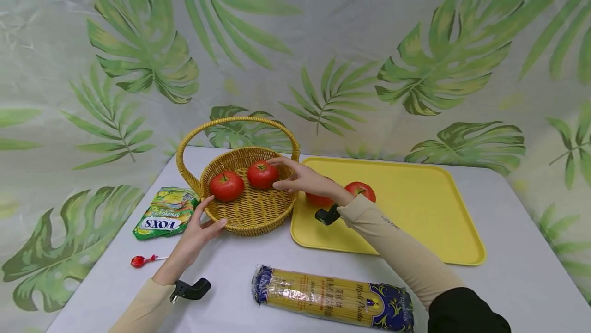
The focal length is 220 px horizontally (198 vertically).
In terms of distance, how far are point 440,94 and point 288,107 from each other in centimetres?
33.9

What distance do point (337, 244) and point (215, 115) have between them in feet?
1.61

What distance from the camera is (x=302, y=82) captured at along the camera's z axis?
0.50 metres

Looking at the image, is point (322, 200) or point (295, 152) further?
point (322, 200)

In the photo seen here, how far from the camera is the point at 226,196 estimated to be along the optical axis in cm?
54.6

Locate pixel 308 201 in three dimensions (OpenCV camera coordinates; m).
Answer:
(0.047, 0.099, 0.594)

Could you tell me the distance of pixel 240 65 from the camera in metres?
0.49

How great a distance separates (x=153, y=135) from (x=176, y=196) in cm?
19.8

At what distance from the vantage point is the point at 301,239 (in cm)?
51.1

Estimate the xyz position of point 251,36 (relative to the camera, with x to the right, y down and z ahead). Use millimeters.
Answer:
(-78, -285, 437)

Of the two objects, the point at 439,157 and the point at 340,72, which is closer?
the point at 340,72

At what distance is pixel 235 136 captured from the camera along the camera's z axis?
0.69 metres

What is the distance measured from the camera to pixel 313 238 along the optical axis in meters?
0.51

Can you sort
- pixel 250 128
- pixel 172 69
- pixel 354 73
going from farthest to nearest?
1. pixel 250 128
2. pixel 172 69
3. pixel 354 73

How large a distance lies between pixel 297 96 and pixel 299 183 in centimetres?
24.8

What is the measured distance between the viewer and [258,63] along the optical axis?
0.48 m

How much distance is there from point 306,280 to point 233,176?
0.30 m

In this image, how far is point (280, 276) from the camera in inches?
17.35

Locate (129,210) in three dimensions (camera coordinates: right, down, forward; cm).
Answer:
(-40.5, 11.7, 56.0)

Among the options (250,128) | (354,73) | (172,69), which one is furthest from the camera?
(250,128)

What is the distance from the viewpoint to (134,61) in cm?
50.4

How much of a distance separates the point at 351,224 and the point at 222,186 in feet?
1.03
